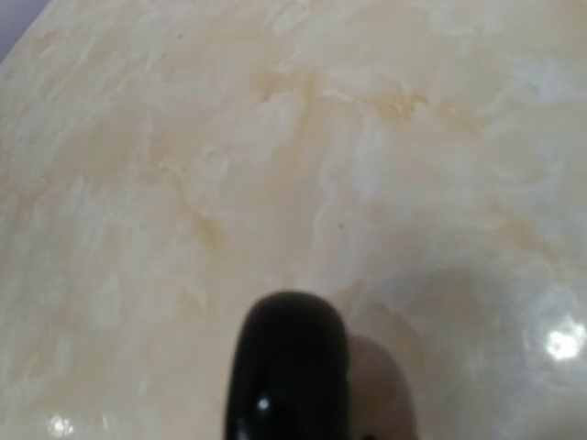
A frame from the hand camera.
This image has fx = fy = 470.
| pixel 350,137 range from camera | 13.9 centimeters. |
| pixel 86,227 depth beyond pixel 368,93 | 5.9 centimeters. |
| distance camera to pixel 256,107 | 16.8 centimeters. |
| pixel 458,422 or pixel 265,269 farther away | Pixel 265,269. |
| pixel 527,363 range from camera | 9.0 centimeters. |
